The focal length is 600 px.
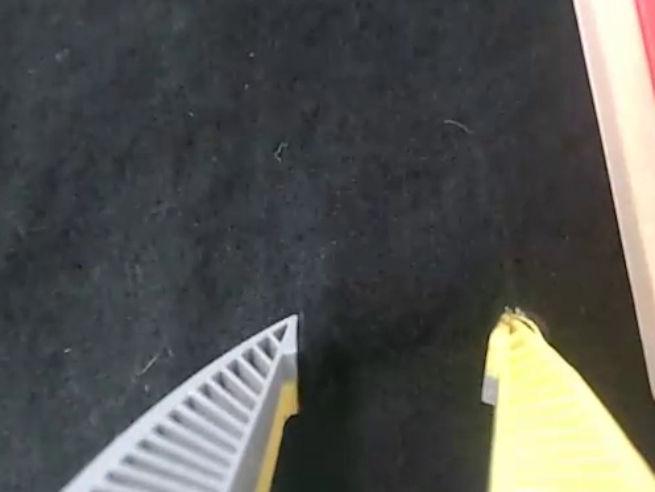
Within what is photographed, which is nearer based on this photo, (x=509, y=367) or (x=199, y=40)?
(x=509, y=367)

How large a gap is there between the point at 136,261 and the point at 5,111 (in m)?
0.047

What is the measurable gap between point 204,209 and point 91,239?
2.7 cm

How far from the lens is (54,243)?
138 mm

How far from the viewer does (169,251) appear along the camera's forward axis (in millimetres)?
136

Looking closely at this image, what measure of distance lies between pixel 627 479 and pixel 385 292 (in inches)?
2.51

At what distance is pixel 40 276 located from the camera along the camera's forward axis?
137 millimetres

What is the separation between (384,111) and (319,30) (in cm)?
2.4

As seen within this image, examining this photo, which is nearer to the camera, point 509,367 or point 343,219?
point 509,367

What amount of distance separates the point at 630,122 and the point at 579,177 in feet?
0.053

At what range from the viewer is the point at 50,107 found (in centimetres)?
14.0

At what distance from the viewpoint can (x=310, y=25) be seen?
13.8 centimetres

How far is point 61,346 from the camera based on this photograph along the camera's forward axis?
13.6cm

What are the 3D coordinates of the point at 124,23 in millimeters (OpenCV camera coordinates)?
(-47, -52, 140)

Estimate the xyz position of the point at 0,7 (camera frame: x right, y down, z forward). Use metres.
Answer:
(-0.077, -0.056, 0.142)

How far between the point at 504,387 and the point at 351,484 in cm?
4.7

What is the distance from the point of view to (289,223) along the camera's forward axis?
5.36 inches

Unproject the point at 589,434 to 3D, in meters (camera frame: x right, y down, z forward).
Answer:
(0.039, 0.028, 0.090)

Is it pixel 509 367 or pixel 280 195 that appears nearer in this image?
pixel 509 367

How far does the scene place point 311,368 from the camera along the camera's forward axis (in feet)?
0.441

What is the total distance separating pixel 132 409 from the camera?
0.135 meters
